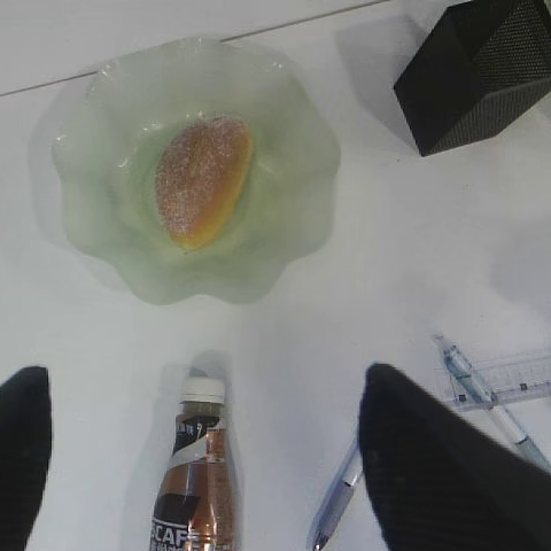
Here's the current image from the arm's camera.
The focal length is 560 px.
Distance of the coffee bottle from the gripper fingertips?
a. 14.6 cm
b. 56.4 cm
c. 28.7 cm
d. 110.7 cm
c
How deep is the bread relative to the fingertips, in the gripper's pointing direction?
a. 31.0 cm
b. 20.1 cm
a
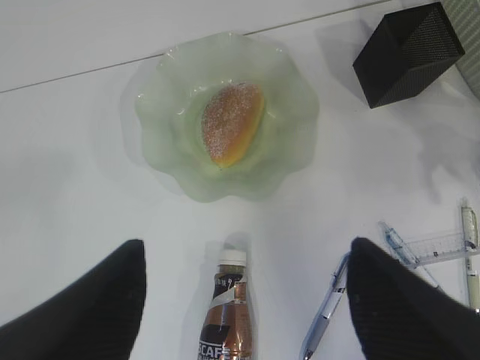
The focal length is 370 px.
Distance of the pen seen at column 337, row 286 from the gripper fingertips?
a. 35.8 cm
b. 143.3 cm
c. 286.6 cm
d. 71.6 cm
a
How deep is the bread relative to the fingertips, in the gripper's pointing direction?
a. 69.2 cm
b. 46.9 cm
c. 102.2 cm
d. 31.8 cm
d
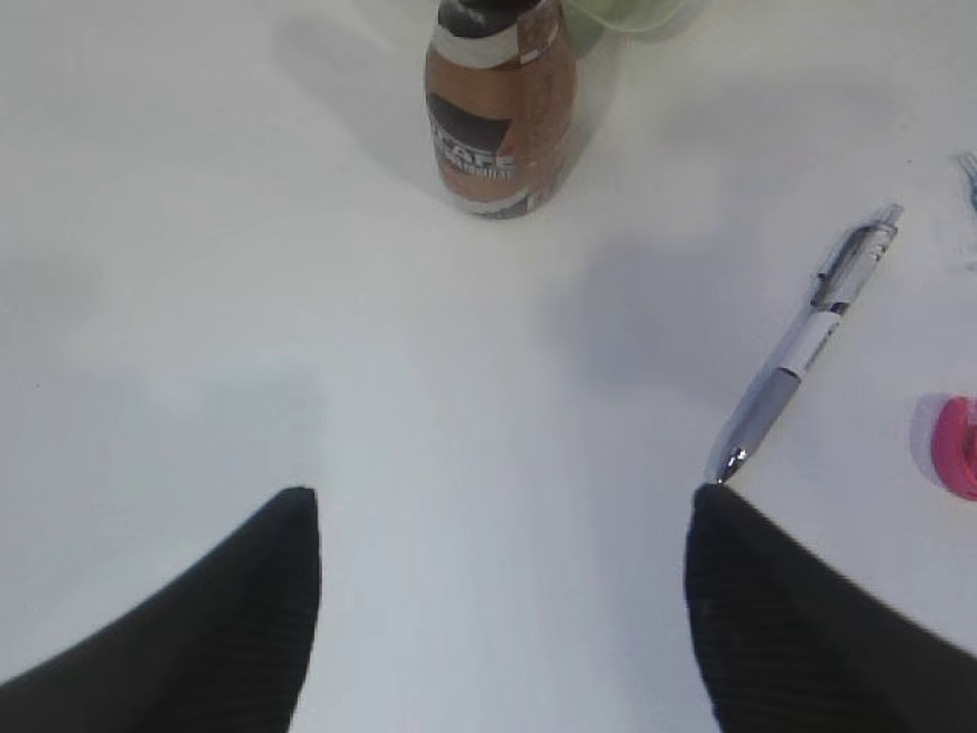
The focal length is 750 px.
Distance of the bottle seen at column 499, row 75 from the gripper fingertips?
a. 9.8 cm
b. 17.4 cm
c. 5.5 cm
b
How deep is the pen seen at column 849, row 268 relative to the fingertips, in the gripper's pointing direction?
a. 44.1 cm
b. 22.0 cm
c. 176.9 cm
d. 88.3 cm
b
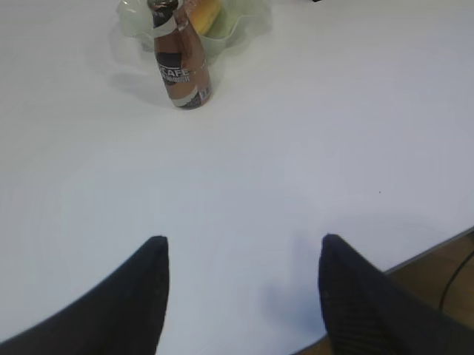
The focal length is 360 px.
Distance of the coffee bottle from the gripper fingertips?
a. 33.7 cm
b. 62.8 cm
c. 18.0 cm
a
